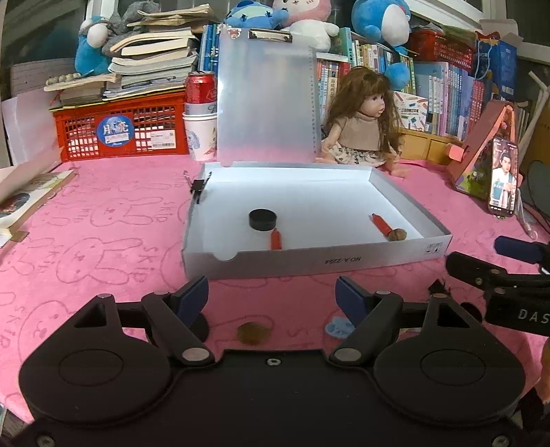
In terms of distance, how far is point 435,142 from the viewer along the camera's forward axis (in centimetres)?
60.5

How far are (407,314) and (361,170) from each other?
398mm

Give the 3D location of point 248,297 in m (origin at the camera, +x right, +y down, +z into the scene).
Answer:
(-0.023, 0.064, 0.220)

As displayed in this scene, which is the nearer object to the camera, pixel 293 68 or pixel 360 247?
pixel 360 247

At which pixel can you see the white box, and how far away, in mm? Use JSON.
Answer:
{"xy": [309, 262], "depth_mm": 236}

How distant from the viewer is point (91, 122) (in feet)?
1.57

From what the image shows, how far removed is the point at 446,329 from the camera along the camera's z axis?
6.2 centimetres

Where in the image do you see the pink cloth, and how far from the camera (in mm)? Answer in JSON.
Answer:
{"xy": [101, 213], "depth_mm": 311}

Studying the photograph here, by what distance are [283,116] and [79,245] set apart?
0.45 metres

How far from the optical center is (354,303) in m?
0.11

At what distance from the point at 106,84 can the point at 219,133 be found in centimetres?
31.0

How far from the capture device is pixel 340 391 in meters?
0.05

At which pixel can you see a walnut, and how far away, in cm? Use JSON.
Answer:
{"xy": [253, 332], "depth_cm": 17.5}

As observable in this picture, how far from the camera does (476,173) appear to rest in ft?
1.49

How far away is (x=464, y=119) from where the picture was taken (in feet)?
2.03

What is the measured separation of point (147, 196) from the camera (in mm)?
360

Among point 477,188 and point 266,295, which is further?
point 477,188

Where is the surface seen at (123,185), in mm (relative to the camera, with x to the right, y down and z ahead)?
(-264, -65, 394)

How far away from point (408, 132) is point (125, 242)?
0.68 m
